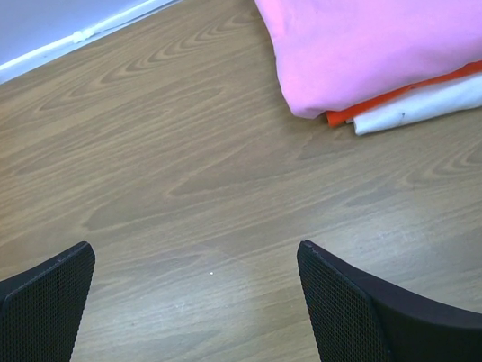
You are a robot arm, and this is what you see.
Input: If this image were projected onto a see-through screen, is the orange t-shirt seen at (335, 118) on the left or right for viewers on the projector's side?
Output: right
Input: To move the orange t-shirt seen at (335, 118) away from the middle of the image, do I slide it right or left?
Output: right
